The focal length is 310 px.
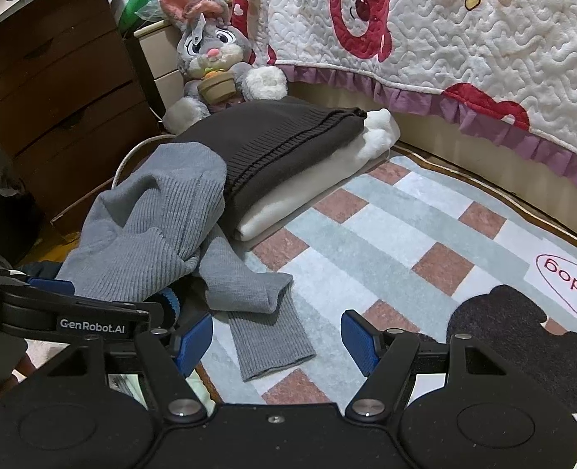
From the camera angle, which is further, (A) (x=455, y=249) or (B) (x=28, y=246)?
(B) (x=28, y=246)

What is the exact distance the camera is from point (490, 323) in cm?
31.5

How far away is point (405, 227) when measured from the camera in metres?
0.457

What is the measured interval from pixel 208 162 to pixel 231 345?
0.841ft

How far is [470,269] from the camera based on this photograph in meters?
0.378

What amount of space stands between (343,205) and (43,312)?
467 mm

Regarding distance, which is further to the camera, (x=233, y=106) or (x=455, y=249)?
(x=233, y=106)

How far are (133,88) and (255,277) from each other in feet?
1.694

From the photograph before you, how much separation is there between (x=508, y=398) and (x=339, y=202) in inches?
19.18

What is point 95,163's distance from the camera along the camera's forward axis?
581mm

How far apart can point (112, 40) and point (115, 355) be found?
26.73 inches

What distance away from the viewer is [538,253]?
14.26 inches

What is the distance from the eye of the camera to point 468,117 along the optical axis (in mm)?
432

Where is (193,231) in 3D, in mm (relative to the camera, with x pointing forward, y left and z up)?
(367, 116, 4)

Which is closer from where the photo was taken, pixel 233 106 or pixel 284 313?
pixel 284 313

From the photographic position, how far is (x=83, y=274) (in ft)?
1.127

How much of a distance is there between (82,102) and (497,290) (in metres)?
0.810

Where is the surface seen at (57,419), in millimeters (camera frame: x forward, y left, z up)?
(40, 46, -36)

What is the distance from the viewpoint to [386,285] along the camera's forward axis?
1.289 feet

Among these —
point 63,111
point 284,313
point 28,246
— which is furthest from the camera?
point 28,246

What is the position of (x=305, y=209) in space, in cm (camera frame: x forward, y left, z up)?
(53.2, -3.0, 4.3)

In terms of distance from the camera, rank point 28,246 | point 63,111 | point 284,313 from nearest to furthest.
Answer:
point 284,313
point 63,111
point 28,246

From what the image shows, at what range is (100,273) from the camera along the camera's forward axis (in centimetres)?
33.5
